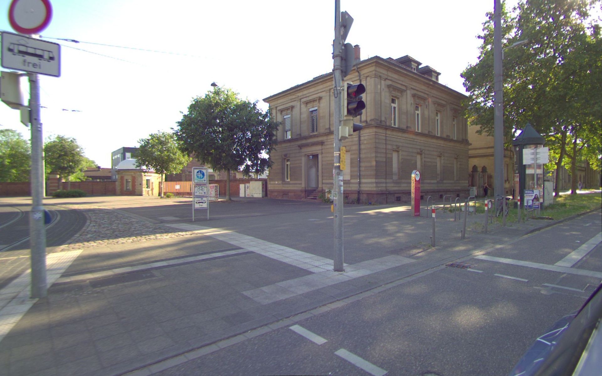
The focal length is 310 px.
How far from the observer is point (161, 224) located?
1214 centimetres

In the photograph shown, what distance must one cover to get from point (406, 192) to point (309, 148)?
338 inches

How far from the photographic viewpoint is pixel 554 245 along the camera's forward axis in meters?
7.80

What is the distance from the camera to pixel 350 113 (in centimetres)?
539

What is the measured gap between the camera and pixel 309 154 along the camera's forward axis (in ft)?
89.4

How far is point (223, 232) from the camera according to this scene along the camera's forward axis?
9.18 m

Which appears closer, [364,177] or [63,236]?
[63,236]

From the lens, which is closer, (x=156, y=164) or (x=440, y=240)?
(x=440, y=240)

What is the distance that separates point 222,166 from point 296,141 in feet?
23.0

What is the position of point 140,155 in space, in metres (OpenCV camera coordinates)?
(-16.04, -2.87, 31.90)

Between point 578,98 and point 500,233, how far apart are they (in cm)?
2266

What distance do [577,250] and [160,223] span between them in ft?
42.7

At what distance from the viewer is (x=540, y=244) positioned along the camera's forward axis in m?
8.05

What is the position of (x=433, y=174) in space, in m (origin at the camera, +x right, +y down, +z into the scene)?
(11.75, -0.83, 26.71)

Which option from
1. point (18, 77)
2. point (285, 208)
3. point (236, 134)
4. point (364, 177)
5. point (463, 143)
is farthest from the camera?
point (463, 143)

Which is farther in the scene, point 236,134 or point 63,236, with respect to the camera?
point 236,134

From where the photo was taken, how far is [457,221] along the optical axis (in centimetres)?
1210

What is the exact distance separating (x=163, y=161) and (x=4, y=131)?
34876 millimetres

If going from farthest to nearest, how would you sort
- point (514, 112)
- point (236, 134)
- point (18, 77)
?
point (514, 112) → point (236, 134) → point (18, 77)

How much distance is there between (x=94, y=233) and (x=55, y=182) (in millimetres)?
44607

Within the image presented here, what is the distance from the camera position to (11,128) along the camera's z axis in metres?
50.3

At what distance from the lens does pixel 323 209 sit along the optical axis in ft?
57.4

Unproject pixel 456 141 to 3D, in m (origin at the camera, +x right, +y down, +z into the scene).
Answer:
(15.06, -3.92, 29.42)
